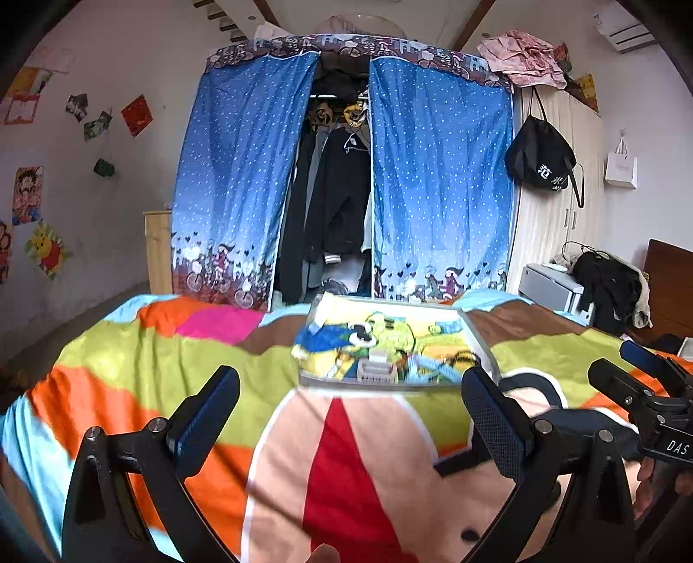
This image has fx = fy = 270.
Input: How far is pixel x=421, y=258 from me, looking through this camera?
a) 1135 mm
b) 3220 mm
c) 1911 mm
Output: a
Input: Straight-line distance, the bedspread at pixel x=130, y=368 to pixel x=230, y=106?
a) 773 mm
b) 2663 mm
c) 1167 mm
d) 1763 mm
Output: c
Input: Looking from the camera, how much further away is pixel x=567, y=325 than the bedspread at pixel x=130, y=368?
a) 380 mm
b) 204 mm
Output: b
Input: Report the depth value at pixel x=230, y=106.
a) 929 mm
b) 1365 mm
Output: a
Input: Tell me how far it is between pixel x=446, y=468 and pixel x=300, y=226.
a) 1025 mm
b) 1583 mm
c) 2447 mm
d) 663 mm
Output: a
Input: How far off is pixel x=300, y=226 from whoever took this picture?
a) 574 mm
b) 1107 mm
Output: b
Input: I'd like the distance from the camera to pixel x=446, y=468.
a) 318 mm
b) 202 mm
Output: a
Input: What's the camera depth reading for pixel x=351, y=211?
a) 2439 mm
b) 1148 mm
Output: b
